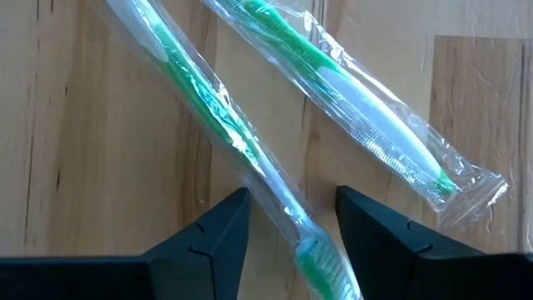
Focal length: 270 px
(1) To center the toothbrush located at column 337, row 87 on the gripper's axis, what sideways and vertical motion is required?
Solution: Right 1.3 centimeters and up 4.3 centimeters.
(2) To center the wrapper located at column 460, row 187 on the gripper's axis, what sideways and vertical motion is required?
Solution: Right 6.3 centimeters and up 0.5 centimeters.
